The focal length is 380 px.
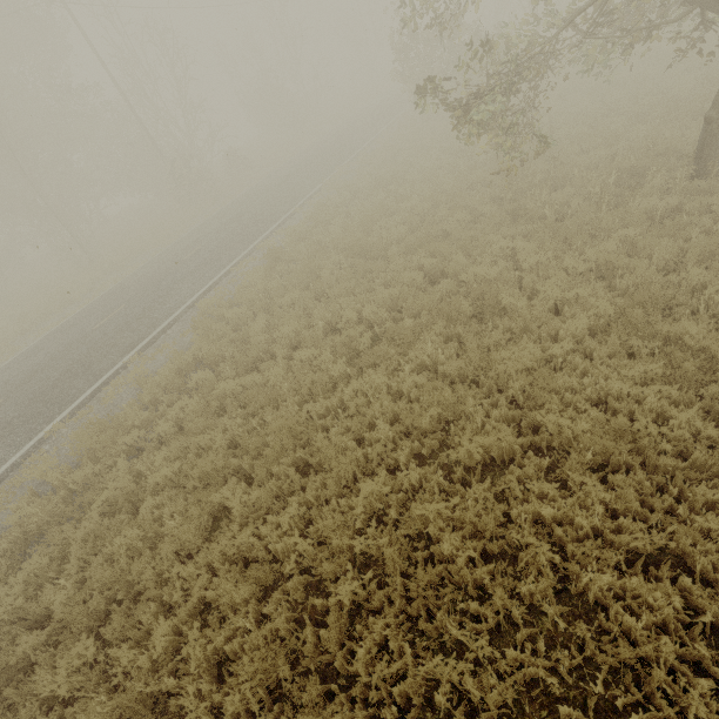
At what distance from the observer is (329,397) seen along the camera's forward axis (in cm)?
772

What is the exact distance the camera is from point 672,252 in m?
7.33

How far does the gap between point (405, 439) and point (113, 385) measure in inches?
350

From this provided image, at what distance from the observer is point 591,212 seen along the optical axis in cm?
915

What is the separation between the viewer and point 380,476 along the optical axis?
5846mm

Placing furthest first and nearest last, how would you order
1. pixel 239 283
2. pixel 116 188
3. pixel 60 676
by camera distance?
pixel 116 188 > pixel 239 283 > pixel 60 676

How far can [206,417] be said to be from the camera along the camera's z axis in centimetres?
818

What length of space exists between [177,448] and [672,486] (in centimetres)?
792

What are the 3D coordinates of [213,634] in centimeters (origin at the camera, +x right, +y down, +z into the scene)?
(-185, 348, 478)

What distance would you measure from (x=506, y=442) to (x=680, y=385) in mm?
2599

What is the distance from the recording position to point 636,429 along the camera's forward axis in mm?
4819

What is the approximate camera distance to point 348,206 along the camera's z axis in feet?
50.0

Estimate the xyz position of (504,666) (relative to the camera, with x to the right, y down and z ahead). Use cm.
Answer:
(149, 314, 383)

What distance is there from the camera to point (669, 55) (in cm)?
1666

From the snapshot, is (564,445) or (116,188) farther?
(116,188)

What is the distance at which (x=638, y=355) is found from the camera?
6.02 m

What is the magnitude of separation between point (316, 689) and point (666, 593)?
375 centimetres

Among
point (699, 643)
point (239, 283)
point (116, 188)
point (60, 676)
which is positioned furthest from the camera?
point (116, 188)

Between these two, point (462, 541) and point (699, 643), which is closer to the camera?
point (699, 643)

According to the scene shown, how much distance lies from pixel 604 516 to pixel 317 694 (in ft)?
12.5

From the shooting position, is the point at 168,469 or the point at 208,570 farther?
the point at 168,469
